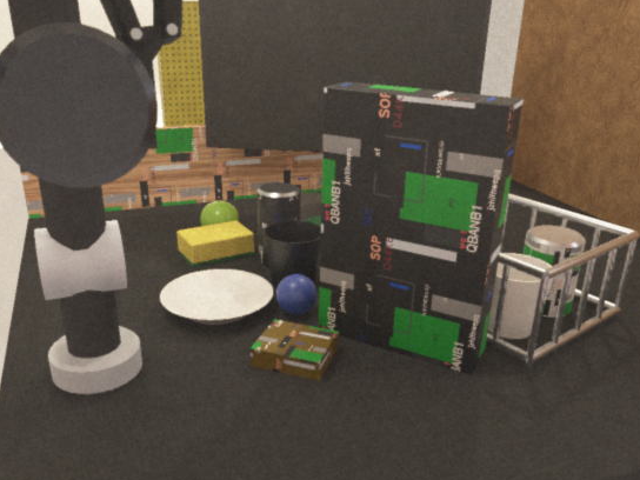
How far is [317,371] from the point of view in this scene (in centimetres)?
68.1

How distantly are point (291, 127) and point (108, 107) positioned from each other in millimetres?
971

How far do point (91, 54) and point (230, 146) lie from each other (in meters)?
0.995

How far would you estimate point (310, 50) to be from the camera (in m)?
1.109

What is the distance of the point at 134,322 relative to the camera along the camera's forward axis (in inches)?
31.39

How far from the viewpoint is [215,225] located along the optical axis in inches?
40.37

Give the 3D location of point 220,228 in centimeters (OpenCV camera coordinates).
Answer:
(-16.3, -1.8, 101.1)

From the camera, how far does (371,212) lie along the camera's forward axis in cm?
69.9

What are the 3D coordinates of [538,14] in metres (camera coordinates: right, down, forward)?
(0.460, -0.474, 1.326)

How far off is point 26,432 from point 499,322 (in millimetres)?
533

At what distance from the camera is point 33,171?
201 mm

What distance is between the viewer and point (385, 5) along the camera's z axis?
1073 millimetres

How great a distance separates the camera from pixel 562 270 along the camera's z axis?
0.694 m

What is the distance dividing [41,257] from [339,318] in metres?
0.350

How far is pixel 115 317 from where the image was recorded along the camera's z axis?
668 mm

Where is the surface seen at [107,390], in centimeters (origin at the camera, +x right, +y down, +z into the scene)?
(-22.7, 16.1, 65.4)
